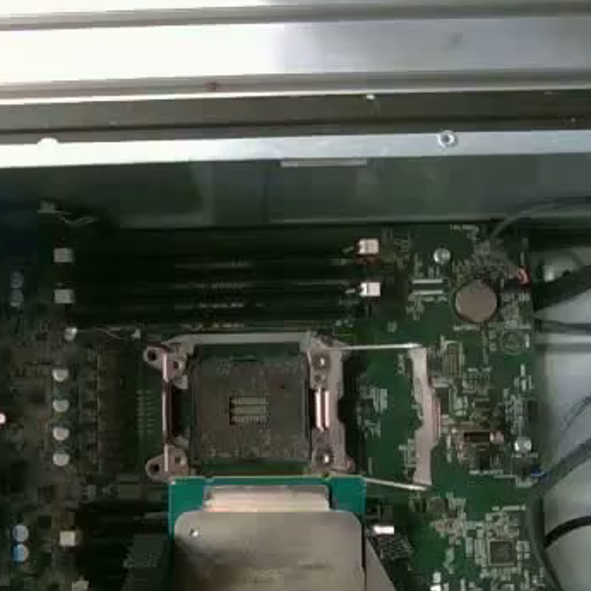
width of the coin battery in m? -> I'd put it at 0.023 m.
